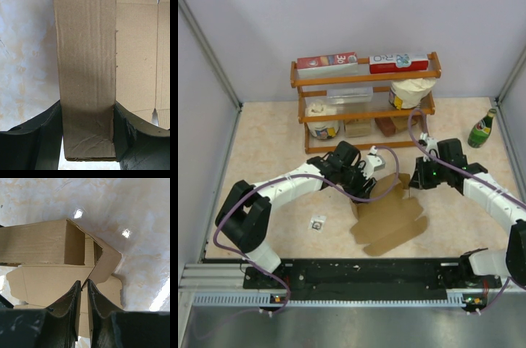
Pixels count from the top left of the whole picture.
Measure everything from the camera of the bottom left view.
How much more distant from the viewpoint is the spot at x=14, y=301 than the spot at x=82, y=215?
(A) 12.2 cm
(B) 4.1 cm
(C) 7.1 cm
A
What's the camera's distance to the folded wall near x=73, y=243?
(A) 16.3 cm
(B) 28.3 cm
A
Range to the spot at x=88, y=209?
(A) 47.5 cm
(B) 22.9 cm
B
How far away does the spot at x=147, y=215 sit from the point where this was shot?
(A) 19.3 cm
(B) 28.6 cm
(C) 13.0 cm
A
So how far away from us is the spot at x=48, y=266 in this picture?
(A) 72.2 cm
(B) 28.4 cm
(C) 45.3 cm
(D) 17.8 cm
B
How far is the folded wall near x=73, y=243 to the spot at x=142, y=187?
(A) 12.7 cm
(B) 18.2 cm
A
